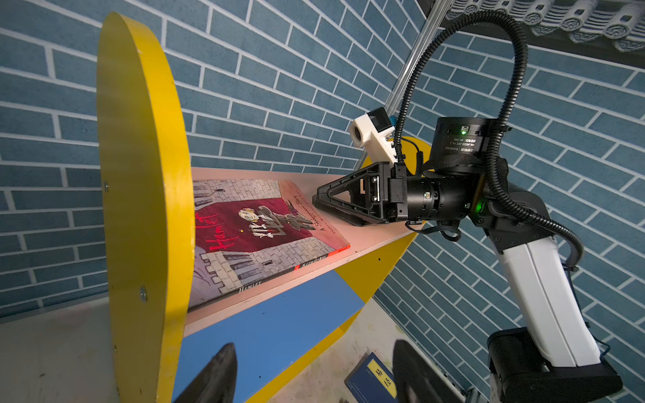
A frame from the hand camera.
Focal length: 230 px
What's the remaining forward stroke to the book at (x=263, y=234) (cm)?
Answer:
roughly 14.9 centimetres
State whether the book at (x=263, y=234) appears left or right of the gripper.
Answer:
left
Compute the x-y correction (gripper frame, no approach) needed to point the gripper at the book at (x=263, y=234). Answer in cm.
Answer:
left: 5.2 centimetres, down: 3.3 centimetres
